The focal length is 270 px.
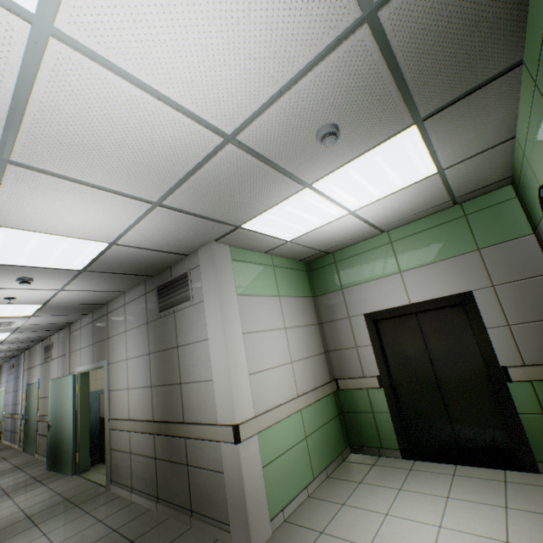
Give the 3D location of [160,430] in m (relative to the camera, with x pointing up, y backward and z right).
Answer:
(-2.23, -3.81, -1.55)

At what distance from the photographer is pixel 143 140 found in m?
1.74

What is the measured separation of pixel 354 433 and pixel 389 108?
4.57m

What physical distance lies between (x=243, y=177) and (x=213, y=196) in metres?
0.37

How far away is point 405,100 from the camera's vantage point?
6.00 ft

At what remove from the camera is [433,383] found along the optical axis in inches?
152

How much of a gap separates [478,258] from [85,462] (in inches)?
326

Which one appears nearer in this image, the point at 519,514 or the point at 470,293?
the point at 519,514

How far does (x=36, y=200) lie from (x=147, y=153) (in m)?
1.04

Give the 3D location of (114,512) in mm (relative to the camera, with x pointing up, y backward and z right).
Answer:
(-3487, -3936, -2281)

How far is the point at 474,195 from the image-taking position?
3566 mm

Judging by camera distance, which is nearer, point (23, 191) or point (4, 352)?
point (23, 191)

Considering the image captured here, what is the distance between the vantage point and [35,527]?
3920 millimetres

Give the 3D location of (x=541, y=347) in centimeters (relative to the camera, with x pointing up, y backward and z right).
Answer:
(-88, -313, 312)

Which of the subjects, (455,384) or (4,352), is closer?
(455,384)

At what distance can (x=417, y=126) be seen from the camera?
6.89 ft

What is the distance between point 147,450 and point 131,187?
3.94m

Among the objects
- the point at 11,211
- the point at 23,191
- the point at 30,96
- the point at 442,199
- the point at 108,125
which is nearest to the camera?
the point at 30,96

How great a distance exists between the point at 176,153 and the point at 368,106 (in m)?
1.34

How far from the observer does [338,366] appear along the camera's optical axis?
4684 mm

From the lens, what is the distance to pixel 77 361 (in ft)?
21.0

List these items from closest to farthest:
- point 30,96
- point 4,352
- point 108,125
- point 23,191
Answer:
point 30,96, point 108,125, point 23,191, point 4,352

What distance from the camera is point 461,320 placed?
3.73 m
